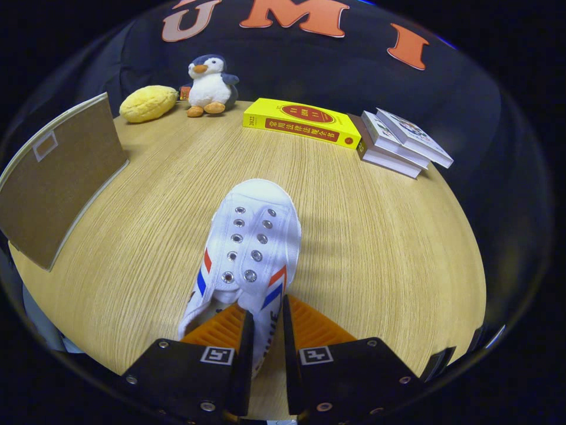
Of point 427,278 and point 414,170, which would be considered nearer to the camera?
point 427,278

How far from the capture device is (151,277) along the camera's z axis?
0.15m

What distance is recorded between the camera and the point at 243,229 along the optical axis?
148mm

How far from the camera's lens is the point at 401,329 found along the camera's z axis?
154mm

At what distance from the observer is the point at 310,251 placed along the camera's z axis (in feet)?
0.69

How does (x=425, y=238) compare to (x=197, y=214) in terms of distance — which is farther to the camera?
(x=425, y=238)

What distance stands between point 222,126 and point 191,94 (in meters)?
0.16

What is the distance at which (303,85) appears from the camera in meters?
0.52

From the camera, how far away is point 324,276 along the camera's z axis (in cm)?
19.2

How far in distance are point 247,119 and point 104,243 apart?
0.38 m

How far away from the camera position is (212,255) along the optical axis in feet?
0.43

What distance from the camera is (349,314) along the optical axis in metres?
0.17

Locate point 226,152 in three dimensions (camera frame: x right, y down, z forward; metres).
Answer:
(-0.096, -0.121, 0.314)

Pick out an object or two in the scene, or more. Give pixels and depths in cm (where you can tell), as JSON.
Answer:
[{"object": "wooden table", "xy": [386, 236], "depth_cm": 24.5}, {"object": "storage box", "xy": [57, 183]}, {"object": "penguin toy", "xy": [209, 85], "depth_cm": 35.9}, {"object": "white canvas shoe", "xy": [250, 236], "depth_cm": 14.5}, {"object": "yellow book", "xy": [301, 122], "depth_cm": 36.8}, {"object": "yellow plush", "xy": [148, 103], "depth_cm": 33.0}]

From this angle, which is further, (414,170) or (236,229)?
(414,170)

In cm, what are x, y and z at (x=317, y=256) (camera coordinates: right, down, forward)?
(3.9, 5.5, 20.7)

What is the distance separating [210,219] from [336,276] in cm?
16.1

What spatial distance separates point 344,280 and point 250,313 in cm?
11.8
